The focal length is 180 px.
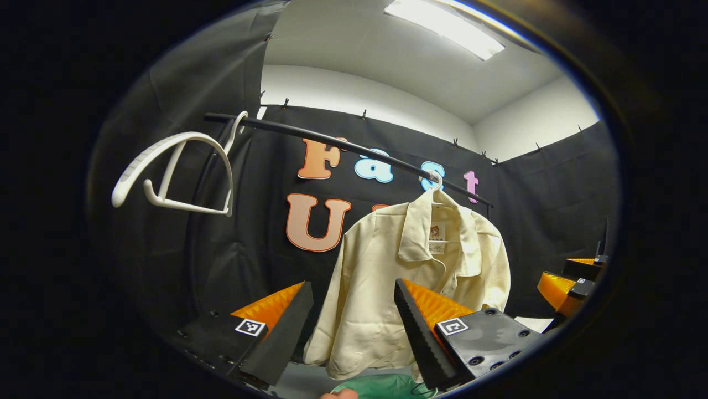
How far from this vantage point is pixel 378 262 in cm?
38.5

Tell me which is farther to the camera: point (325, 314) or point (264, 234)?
point (264, 234)

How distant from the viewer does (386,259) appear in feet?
1.263

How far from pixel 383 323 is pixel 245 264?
751 millimetres

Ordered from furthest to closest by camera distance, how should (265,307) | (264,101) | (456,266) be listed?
(264,101) → (456,266) → (265,307)

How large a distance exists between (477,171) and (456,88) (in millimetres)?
1625

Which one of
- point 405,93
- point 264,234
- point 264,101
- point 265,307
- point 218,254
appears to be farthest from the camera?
point 405,93

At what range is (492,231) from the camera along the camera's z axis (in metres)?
0.330

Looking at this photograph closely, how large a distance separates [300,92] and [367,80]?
0.976 metres

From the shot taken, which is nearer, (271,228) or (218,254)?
(218,254)

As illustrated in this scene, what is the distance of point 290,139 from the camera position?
0.972 meters

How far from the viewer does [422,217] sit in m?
0.379

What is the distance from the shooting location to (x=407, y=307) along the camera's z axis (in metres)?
0.097

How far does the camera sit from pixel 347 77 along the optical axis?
1548mm

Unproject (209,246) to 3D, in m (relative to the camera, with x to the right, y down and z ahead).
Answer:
(-0.644, 0.229, 0.575)

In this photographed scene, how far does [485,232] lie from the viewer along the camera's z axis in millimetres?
332

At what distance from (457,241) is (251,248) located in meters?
0.896

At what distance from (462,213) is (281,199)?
83.8cm

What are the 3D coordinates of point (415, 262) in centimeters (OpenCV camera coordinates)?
(14.2, 15.9, 36.7)

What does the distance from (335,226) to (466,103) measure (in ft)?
8.612

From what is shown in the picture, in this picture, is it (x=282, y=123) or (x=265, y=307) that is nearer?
(x=265, y=307)

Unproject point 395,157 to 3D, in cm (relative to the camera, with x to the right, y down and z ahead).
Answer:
(26.1, -31.0, 103.9)

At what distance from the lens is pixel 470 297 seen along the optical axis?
280 millimetres
